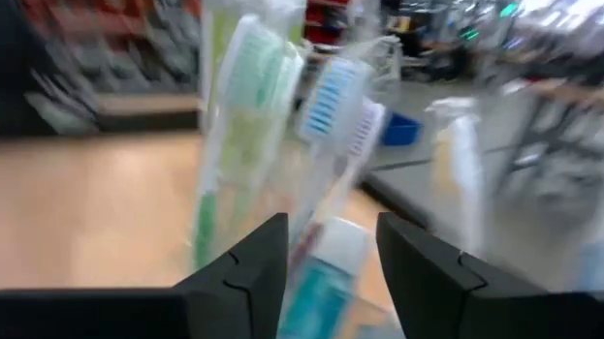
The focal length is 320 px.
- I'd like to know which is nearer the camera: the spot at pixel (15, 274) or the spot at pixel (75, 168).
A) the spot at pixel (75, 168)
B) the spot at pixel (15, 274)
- B) the spot at pixel (15, 274)
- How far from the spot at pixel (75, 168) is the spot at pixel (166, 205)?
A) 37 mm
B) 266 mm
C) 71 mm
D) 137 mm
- D) 137 mm
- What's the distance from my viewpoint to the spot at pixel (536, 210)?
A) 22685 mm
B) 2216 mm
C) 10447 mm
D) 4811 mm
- B) 2216 mm
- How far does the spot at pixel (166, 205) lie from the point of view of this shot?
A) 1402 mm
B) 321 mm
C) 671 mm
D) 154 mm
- B) 321 mm
